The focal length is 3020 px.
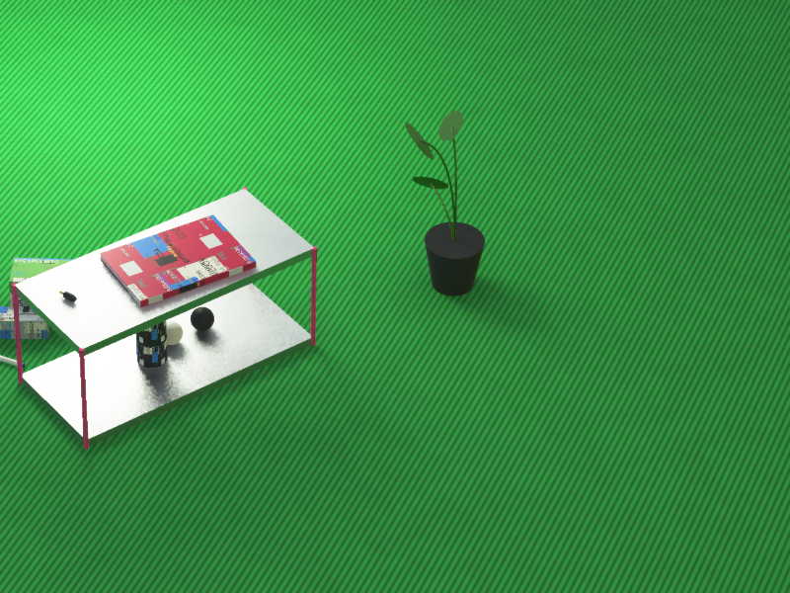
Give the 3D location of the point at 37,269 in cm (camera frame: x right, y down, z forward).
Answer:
(-63.5, -4.8, 535.1)

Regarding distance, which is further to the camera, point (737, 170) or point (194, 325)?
point (737, 170)

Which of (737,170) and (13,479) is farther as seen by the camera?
(737,170)

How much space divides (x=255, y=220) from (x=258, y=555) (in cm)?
65.4

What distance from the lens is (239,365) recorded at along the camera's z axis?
526.3 centimetres

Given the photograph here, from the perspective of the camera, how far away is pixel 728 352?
535.5 cm

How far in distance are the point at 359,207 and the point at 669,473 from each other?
0.902 m

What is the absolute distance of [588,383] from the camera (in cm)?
527.6

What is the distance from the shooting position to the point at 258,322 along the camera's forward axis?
5.356 meters

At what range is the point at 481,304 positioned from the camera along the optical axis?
214.20 inches

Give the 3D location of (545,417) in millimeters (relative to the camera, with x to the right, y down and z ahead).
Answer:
(260, 209, 5203)

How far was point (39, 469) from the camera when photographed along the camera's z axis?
506.2 cm

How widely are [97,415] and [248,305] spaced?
0.394 meters

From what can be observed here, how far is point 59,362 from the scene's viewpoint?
5256 millimetres

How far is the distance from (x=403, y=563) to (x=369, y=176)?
3.484 ft

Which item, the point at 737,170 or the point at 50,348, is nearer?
the point at 50,348

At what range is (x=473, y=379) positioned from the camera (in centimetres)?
527.8
